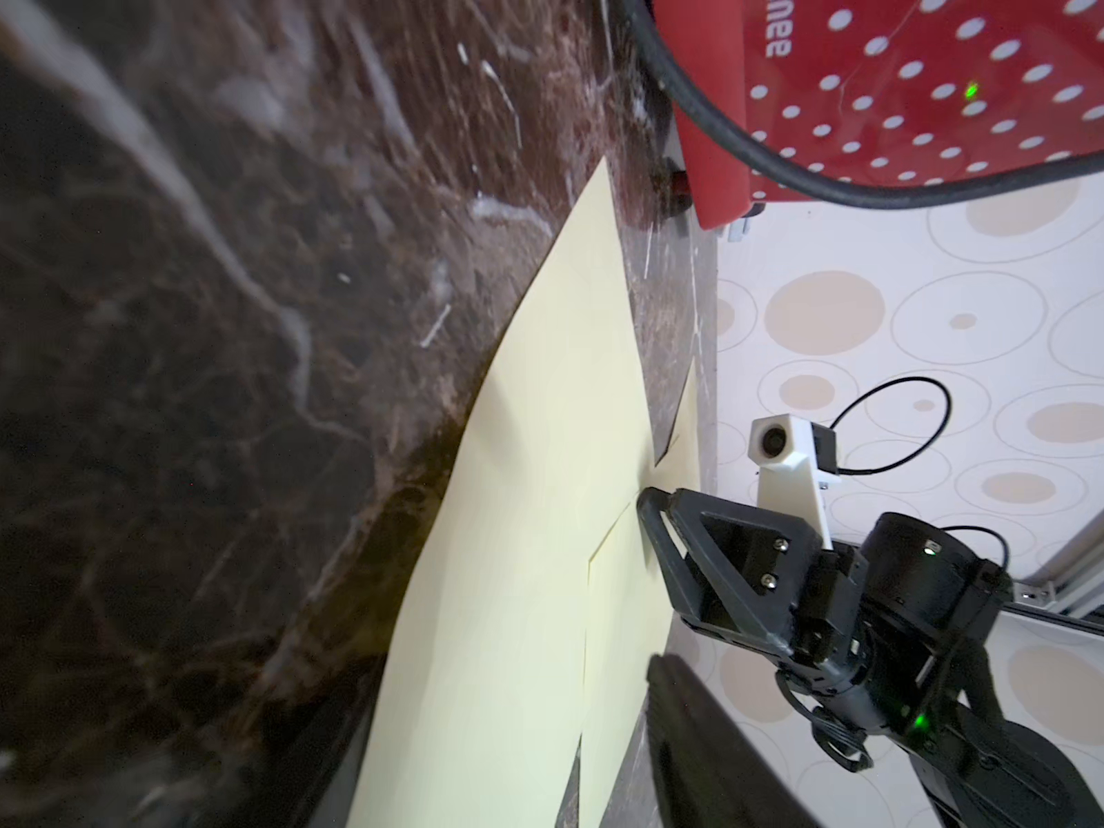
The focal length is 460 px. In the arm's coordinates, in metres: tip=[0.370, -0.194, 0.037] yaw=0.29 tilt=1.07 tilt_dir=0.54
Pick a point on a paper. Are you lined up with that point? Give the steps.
Paper: at (480, 697)
Going straight down, the gripper lands at: (420, 631)
Error right in the picture ≈ 0.023 m
Error up in the picture ≈ -0.037 m
Picture right, in the arm's axes = (cos(yaw), sin(yaw)) = (cos(0.29), sin(0.29)) = (0.958, 0.286)
Picture up, in the arm's axes = (-sin(yaw), cos(yaw)) = (-0.286, 0.958)
Move = error right * picture right + error up * picture up = 0.023 * (0.958, 0.286) + (-0.037) * (-0.286, 0.958) = (0.033, -0.029) m
Target = tip + move = (0.370, -0.194) + (0.033, -0.029) = (0.403, -0.223) m
Length of the move = sqrt(0.033^2 + (-0.029)^2) = 0.044 m
Lined up (within 0.02 m)? 0.044 >= 0.02, so no
